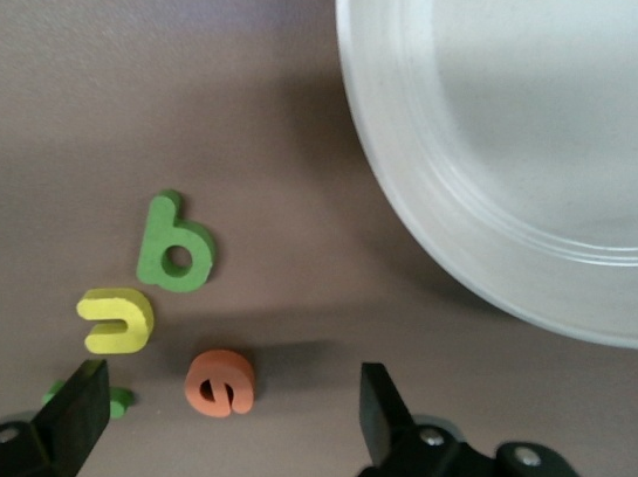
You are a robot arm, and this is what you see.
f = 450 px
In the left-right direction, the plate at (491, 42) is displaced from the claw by 7.3 cm right.
